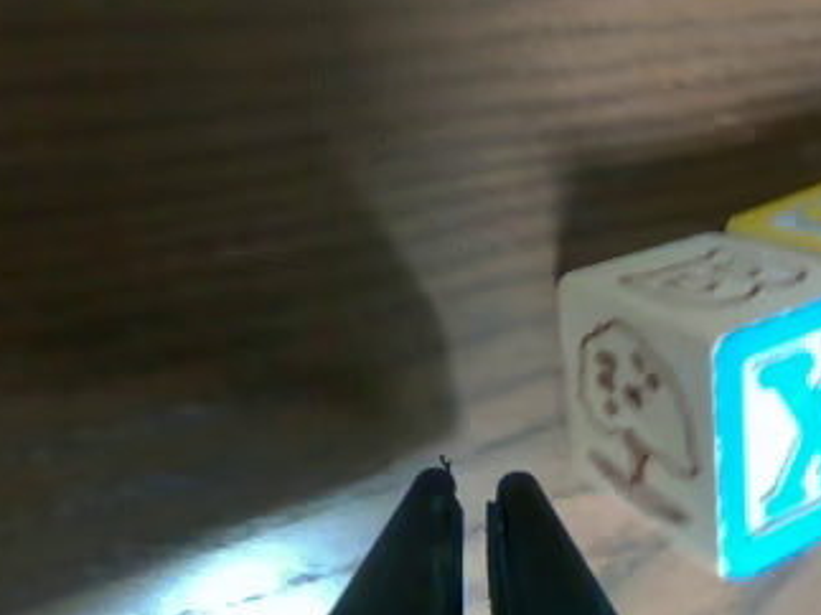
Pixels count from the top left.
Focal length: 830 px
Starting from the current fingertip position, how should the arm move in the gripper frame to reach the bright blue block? 3.7 cm right; 1.8 cm up; 0.4 cm forward
